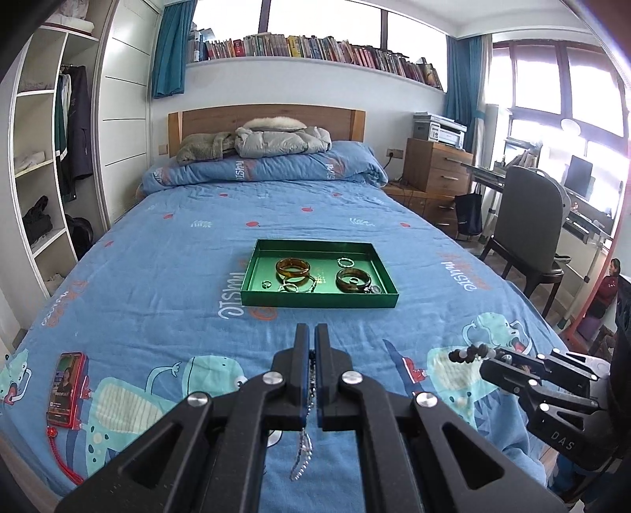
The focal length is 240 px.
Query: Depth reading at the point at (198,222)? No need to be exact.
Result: 766 millimetres
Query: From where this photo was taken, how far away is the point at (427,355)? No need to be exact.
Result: 353 millimetres
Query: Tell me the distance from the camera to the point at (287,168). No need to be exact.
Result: 1327 millimetres
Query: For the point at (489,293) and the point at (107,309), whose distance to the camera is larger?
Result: the point at (489,293)
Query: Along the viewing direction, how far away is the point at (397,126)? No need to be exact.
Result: 1771 millimetres
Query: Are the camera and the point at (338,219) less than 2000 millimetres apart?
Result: yes
